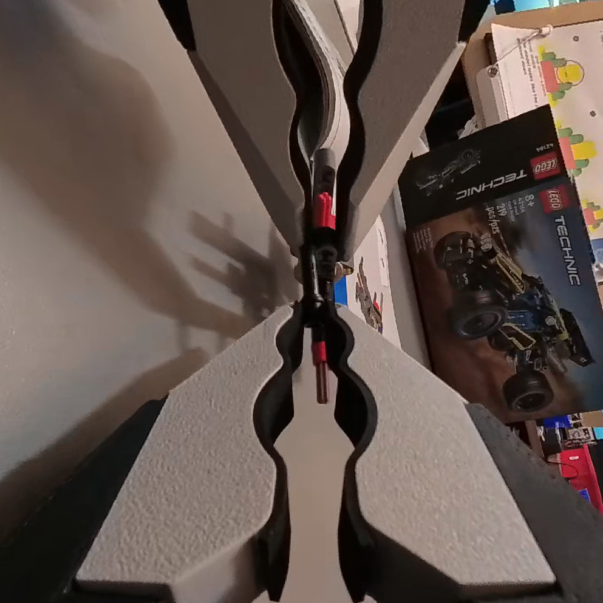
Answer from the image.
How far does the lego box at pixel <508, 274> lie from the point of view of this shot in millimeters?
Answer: 416
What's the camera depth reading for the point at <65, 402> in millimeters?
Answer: 110
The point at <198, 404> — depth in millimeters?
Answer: 92
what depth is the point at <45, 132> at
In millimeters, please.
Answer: 128
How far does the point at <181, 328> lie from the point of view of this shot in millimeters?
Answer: 151
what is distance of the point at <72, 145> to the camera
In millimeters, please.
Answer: 135
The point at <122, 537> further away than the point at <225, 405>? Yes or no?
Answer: no
